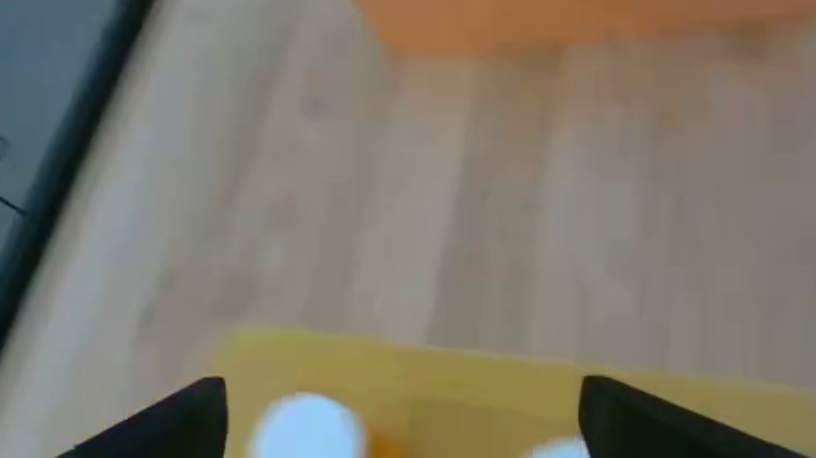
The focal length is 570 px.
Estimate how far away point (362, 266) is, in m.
0.31
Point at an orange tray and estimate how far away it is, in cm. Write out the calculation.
Position in the image: (596, 13)
Edges: (369, 21), (773, 21)
Size in pixels = 773 - 369 = 404 px
True size: about 20.6 cm
Distance = focal length * true size / size in pixels = 570 * 20.6 / 404 = 29.1 cm
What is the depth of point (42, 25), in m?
2.28
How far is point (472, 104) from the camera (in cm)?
32.2
